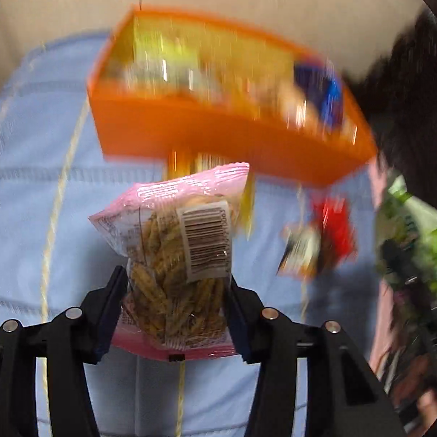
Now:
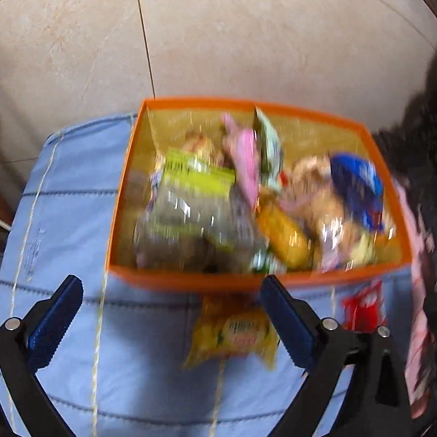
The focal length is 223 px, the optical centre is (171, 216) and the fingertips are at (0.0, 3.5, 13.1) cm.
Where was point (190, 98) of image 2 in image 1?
[173, 11]
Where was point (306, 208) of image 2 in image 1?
[271, 101]
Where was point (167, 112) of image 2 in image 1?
[150, 21]
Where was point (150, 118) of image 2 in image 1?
[135, 23]
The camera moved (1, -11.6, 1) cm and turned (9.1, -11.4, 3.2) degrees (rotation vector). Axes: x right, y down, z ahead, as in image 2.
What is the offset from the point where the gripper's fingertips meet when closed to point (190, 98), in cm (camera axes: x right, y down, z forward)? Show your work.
Match in image 1: (173, 11)
Lens distortion: too large to triangulate
Depth ≈ 24.9 cm
Right of the camera ≈ 2.4 cm
Down from the camera ≈ -14.8 cm
Offset = (right, down, depth) − fingertips = (2.4, -14.8, 24.9) − (0.0, 3.5, 13.1) = (2.4, -18.3, 11.8) cm
Would the fingertips close on that exact spot? no
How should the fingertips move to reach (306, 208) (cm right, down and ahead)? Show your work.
Match in image 1: (271, 101)
Lens distortion: too large to triangulate
Depth ≈ 20.6 cm
Right of the camera ≈ 14.3 cm
Down from the camera ≈ -0.9 cm
Offset = (right, down, depth) − fingertips = (14.3, -0.9, 20.6) − (0.0, 3.5, 13.1) = (14.3, -4.4, 7.5) cm
Would the fingertips close on that exact spot? no
